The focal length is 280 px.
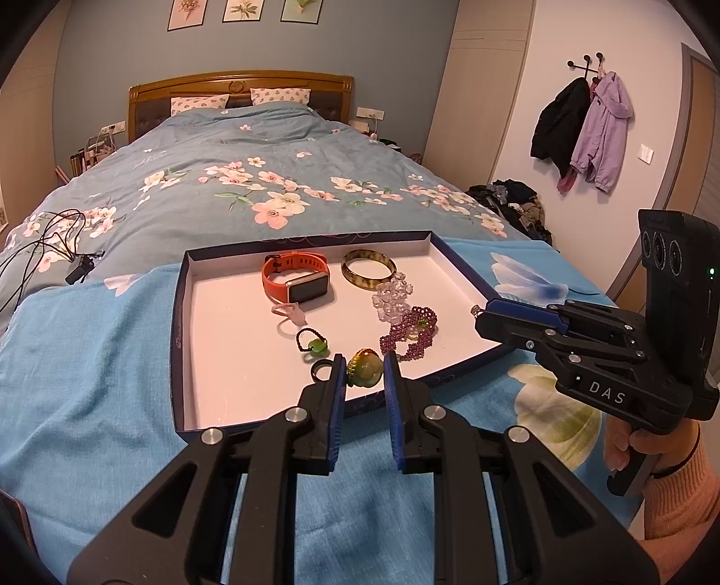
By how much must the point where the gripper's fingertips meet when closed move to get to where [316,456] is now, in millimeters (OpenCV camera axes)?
(-13, 12, -63)

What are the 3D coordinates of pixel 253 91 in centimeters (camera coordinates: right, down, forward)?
(-78.4, -141.2, 147.5)

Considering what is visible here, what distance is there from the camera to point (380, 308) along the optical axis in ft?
0.844

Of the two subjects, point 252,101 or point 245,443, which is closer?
point 245,443

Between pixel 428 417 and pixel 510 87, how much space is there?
2.247 m

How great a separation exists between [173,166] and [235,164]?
0.202 metres

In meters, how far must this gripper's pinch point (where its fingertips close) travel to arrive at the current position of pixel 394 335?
0.112

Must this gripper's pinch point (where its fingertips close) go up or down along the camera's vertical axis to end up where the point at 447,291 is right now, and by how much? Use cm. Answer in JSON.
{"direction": "up", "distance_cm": 3.3}

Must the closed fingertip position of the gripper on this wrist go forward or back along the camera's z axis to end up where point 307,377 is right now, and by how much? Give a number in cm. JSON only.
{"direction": "forward", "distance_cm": 6.3}

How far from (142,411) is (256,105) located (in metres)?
1.938

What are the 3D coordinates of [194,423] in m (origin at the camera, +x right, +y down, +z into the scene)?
(-0.110, 0.086, 0.140)

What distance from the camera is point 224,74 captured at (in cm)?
136.0

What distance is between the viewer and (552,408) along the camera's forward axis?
198 millimetres

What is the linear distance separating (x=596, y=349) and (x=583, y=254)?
5.389 ft

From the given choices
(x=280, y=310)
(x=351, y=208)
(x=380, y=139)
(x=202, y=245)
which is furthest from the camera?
(x=380, y=139)

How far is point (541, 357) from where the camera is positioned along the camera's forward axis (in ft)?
0.423

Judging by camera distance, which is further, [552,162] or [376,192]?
[552,162]

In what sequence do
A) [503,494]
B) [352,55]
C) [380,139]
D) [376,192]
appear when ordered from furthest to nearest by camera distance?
[380,139] → [352,55] → [376,192] → [503,494]

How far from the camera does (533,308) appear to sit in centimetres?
16.0

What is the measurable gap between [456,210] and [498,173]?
1331 millimetres

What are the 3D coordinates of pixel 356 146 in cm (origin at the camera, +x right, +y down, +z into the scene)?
(-3.7, -70.6, 124.1)

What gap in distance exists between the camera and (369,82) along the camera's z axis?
1841mm

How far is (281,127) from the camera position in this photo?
4.494ft

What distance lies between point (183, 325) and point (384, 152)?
1252mm

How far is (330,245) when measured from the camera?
303 mm

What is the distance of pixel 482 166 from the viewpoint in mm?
1858

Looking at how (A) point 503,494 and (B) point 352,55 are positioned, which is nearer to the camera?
(A) point 503,494
